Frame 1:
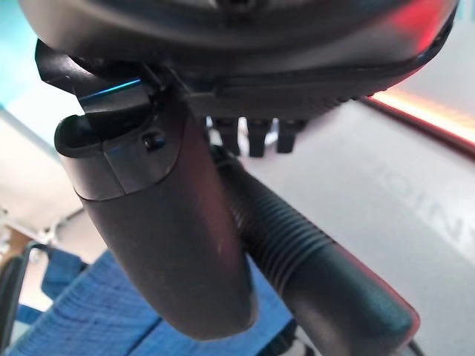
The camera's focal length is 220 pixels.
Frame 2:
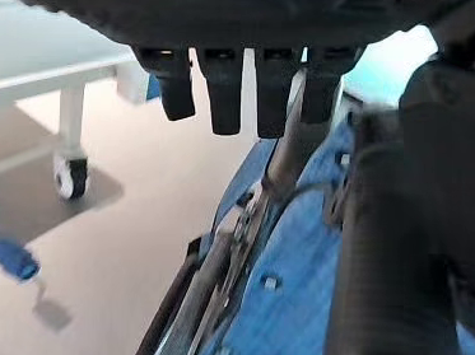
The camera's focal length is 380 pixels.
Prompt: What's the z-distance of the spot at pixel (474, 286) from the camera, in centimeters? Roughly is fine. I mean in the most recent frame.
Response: Around 7 cm

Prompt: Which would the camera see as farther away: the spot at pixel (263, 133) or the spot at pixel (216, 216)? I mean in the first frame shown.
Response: The spot at pixel (263, 133)

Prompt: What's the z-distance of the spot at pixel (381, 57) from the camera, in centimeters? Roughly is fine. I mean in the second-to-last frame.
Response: Around 5 cm

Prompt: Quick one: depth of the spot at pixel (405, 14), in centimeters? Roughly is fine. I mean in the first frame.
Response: Around 4 cm

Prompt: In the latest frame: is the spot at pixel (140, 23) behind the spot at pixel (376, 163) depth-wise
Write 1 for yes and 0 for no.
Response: 0

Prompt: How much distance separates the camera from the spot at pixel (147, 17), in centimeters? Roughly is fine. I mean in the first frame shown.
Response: Around 4 cm

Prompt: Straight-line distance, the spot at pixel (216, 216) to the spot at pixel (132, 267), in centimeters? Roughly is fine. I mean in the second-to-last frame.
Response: Around 3 cm

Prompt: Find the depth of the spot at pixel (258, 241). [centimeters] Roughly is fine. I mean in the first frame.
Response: Around 8 cm

